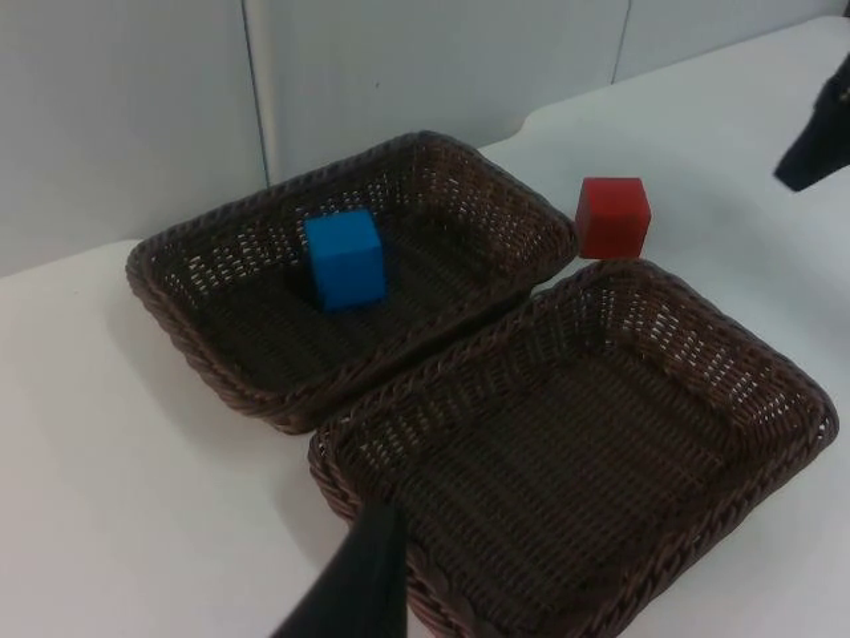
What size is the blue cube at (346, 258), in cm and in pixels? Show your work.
Physical size ≈ 6.9 cm
Edges: (338, 213), (355, 306)
Size in the image = sqrt((355 - 338)^2 + (306 - 213)^2) = 95 px
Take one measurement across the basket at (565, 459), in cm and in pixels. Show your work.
Physical size ≈ 19.2 cm
Edges: (482, 330), (678, 575)
Size in the image = sqrt((678 - 482)^2 + (575 - 330)^2) = 314 px
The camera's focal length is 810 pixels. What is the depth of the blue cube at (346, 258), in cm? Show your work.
Distance = focal length * physical size / size in the image = 810 * 6.9 / 95 = 58.8 cm
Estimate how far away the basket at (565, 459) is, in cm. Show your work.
Distance = focal length * physical size / size in the image = 810 * 19.2 / 314 = 49.5 cm
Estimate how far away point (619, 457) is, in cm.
53.4
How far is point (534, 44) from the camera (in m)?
0.783
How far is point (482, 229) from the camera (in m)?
0.660
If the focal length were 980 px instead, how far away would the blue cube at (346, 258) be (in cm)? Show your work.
Distance = focal length * physical size / size in the image = 980 * 6.9 / 95 = 71.2 cm
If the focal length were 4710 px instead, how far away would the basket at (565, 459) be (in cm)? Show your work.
Distance = focal length * physical size / size in the image = 4710 * 19.2 / 314 = 288.0 cm
